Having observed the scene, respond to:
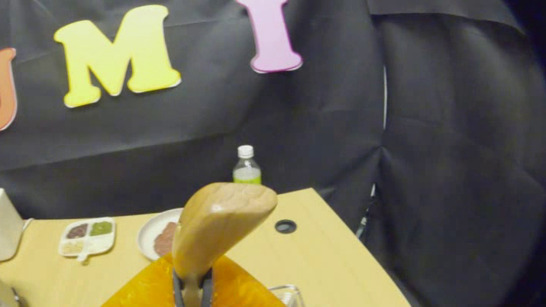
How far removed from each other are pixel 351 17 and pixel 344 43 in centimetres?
13.7

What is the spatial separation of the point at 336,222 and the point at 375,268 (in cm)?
18.4

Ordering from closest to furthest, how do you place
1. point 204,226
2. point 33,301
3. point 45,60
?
1. point 204,226
2. point 33,301
3. point 45,60

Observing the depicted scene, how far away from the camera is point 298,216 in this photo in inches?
24.45

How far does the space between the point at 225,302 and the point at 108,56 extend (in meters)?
0.749

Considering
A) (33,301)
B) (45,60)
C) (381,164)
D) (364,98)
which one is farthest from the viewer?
(381,164)

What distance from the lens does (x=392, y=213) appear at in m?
0.948

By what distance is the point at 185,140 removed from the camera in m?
0.698

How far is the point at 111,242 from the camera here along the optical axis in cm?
46.6

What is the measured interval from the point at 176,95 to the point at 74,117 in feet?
1.065

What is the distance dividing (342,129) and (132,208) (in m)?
0.803

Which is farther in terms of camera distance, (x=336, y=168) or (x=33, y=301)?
(x=336, y=168)

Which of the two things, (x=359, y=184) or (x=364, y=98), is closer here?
(x=364, y=98)

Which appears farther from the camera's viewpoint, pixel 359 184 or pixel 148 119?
pixel 359 184

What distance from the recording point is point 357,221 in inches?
43.49

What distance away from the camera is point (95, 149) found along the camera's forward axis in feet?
1.931

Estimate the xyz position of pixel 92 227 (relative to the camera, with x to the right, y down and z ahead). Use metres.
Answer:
(-0.474, 0.239, 0.506)

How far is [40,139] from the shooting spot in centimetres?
49.2

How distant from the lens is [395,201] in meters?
0.926

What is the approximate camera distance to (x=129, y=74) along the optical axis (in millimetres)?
585

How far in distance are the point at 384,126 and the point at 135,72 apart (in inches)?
36.28

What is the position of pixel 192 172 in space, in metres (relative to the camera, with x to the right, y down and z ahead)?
(-0.250, 0.070, 0.738)

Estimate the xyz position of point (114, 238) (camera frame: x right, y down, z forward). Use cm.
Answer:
(-38.5, 25.4, 48.9)
